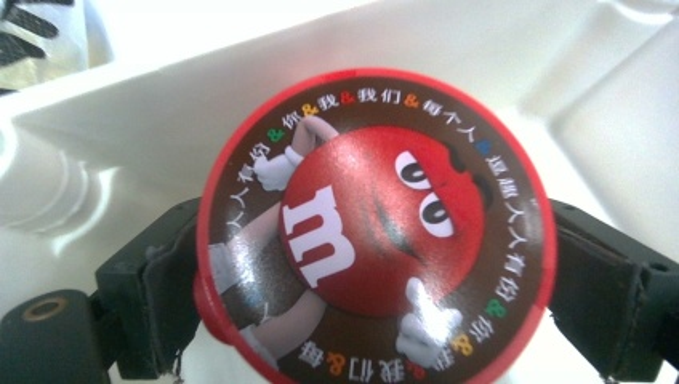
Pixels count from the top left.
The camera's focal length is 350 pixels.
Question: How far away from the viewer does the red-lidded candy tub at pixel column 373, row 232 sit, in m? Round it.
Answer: The estimated depth of the red-lidded candy tub at pixel column 373, row 232 from the camera is 0.06 metres.

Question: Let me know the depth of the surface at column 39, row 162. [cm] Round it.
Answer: From the lens, the surface at column 39, row 162 is about 7 centimetres away.

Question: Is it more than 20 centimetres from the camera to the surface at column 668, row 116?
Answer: No

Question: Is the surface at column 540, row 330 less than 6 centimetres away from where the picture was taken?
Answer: No

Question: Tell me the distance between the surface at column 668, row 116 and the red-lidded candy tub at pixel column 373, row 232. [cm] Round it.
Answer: The direct distance between the surface at column 668, row 116 and the red-lidded candy tub at pixel column 373, row 232 works out to 12 centimetres.

